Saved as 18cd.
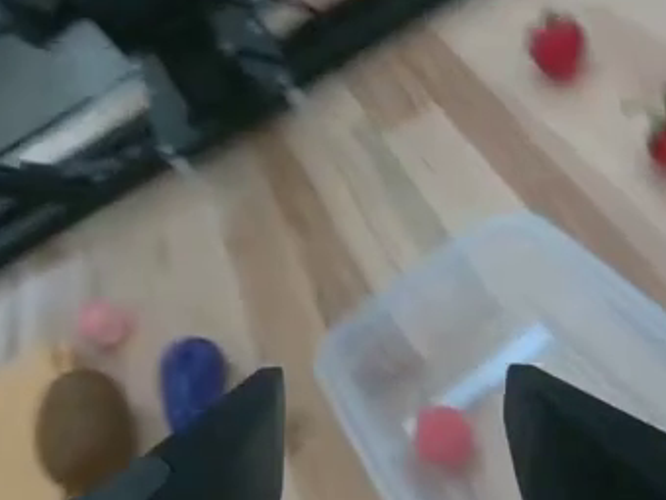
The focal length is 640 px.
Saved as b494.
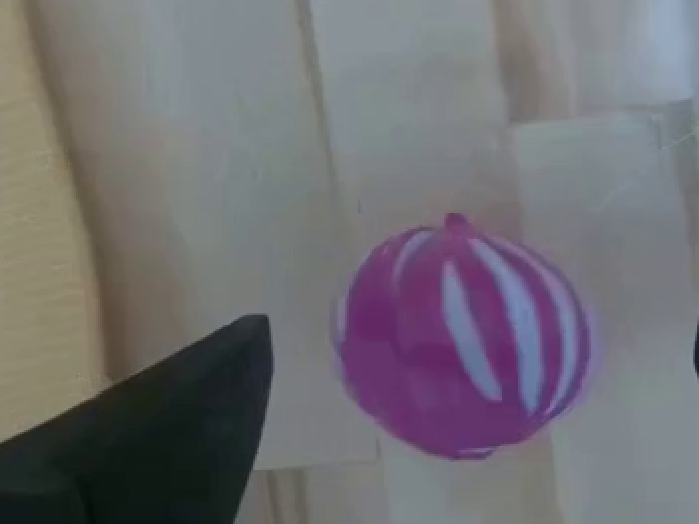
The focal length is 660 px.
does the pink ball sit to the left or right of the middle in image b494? right
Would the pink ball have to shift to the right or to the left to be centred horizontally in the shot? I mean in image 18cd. right
